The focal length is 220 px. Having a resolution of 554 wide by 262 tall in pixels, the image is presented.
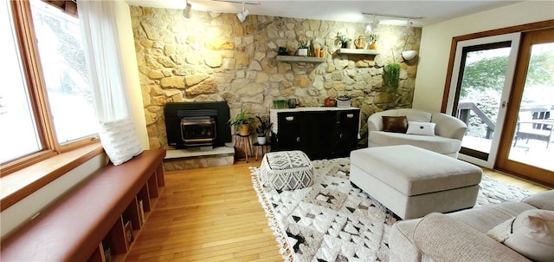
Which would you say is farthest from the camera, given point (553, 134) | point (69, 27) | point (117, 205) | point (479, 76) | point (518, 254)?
point (479, 76)

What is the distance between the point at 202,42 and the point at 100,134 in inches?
74.5

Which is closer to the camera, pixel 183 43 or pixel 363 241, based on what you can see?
pixel 363 241

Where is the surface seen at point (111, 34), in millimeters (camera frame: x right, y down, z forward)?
(-1673, -974, 2184)

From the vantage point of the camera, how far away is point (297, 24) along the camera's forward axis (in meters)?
3.57

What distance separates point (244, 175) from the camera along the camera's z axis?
2951mm

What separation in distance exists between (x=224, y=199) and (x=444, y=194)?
6.81 feet

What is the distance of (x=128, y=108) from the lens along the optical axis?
2381mm

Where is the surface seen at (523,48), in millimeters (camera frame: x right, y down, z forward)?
(3228, -1084, 2836)

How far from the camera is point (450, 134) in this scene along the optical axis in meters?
3.27

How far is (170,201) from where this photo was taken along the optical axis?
230 cm

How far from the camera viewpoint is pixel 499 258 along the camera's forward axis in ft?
2.39

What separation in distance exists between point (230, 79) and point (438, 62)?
3649 millimetres

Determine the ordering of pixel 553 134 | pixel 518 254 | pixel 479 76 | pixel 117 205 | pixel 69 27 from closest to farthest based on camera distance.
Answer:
pixel 518 254 < pixel 117 205 < pixel 69 27 < pixel 553 134 < pixel 479 76

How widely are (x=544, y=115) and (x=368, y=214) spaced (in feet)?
9.33

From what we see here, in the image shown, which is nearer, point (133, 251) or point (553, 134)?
point (133, 251)

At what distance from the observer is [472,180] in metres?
1.91

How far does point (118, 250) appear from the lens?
157 centimetres

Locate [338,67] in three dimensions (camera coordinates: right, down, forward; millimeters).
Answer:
(1118, -1149, 3908)

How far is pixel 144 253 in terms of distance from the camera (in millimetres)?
1588

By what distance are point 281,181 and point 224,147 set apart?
1.37m

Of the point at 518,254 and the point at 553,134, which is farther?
the point at 553,134

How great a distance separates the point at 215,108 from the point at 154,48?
1.20 m
